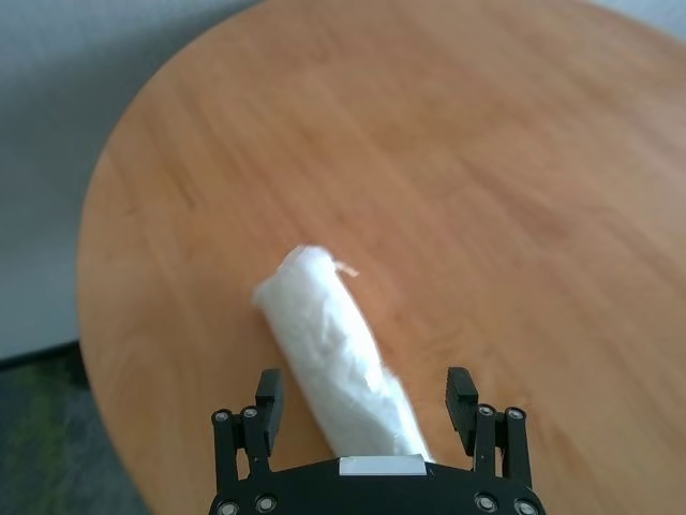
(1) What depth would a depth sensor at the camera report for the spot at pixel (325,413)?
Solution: Approximately 197 mm
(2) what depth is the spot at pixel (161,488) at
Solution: Approximately 207 mm
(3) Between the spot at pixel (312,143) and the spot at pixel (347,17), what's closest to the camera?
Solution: The spot at pixel (312,143)
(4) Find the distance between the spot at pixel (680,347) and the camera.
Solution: Approximately 261 mm
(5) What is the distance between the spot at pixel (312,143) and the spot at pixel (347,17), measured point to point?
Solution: Approximately 171 mm
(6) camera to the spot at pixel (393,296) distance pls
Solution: Approximately 266 mm
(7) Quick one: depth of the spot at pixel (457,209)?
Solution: Approximately 302 mm
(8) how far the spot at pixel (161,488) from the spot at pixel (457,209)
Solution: Approximately 248 mm
